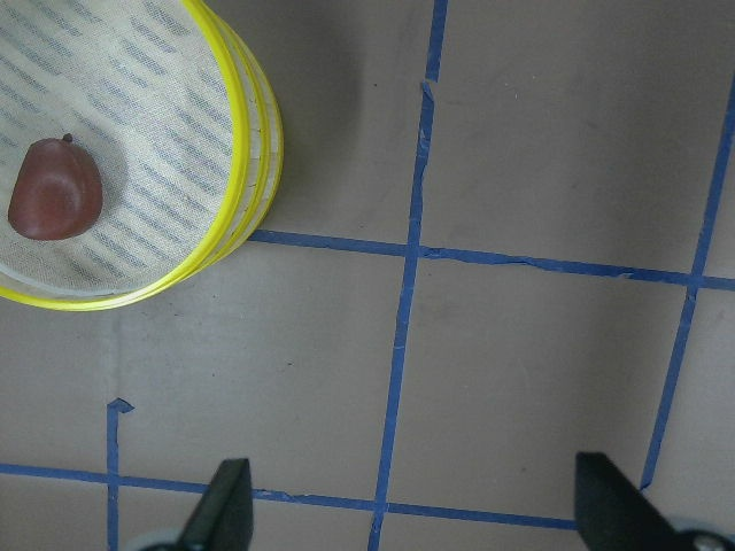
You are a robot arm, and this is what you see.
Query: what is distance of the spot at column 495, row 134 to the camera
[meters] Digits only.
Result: 0.413
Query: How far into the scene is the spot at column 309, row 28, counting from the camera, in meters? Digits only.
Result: 0.398
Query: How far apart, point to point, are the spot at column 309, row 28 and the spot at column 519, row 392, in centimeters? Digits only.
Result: 33.8
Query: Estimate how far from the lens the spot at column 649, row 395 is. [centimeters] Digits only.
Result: 45.5
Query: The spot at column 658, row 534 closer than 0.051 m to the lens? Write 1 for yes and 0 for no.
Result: 0
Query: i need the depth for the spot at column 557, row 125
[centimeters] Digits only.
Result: 41.0
